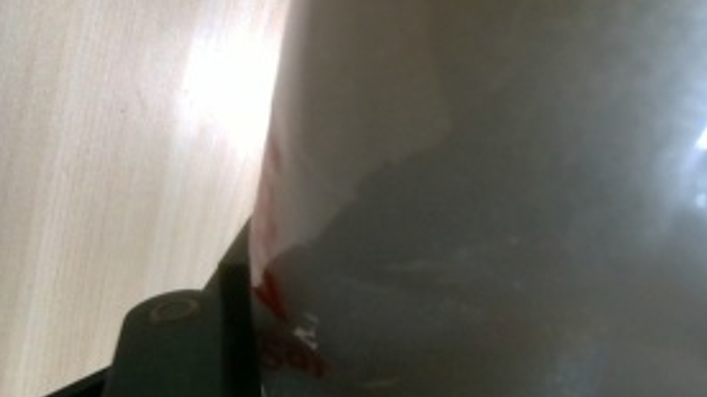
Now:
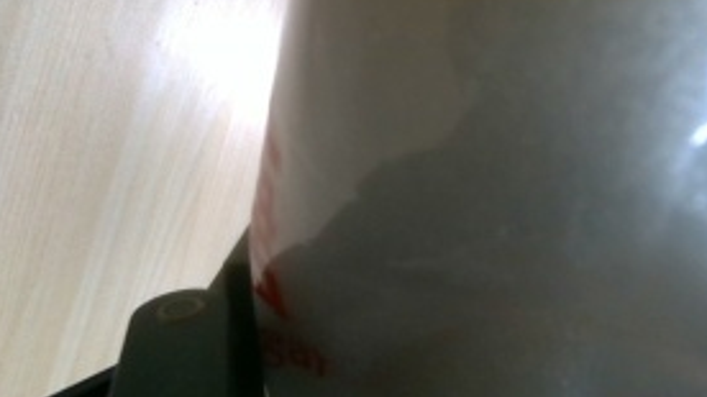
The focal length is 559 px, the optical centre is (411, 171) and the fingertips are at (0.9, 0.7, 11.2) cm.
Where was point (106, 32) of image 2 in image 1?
[137, 86]
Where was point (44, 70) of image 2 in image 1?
[85, 129]
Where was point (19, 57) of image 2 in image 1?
[61, 120]
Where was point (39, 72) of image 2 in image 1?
[81, 132]
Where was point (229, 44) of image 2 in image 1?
[251, 84]
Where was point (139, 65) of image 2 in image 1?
[171, 114]
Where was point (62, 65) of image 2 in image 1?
[101, 122]
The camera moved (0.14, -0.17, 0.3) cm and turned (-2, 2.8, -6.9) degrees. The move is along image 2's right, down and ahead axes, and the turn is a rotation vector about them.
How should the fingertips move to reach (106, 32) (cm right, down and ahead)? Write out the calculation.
Same point in image 1: (137, 86)
Lens distortion: small
Without the rotation = (137, 86) rotated by (2, -2.8, 6.9) degrees = (114, 28)
Disparity in x = 114 − 106 = 8 px, too small to triangulate
Depth ≈ 18.8 cm
Right of the camera = (x − centre x) × depth ÷ focal length = (106 − 411) × 18.8 ÷ 559 = -10.3 cm
Down from the camera = (y − centre y) × depth ÷ focal length = (32 − 171) × 18.8 ÷ 559 = -4.7 cm
From the fingertips = (right, down, depth) − fingertips = (-10.3, -4.7, 18.8) − (0.9, 0.7, 11.2) = (-11.2, -5.4, 7.6) cm
Would the fingertips close on that exact spot? no
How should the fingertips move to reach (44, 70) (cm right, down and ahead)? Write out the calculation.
Same point in image 1: (85, 129)
Lens distortion: small
Without the rotation = (85, 129) rotated by (2, -2.8, 6.9) degrees = (55, 66)
Disparity in x = 55 − 44 = 11 px
Pixels from centre = 55 − 411 = -356 px
Depth = (focal length × move right − pixels from centre × move ahead) ÷ disparity = (559 × 0.14 − (-356) × 0.3) ÷ 11 = (78.26 − (-106.8)) ÷ 11 = 185.06 ÷ 11 = 16.8 cm
Right of the camera = (x − centre x) × depth ÷ focal length = (44 − 411) × 16.8 ÷ 559 = -11.0 cm
Down from the camera = (y − centre y) × depth ÷ focal length = (70 − 171) × 16.8 ÷ 559 = -3.0 cm
From the fingertips = (right, down, depth) − fingertips = (-11.0, -3.0, 16.8) − (0.9, 0.7, 11.2) = (-11.9, -3.7, 5.6) cm
Would the fingertips close on that exact spot? no
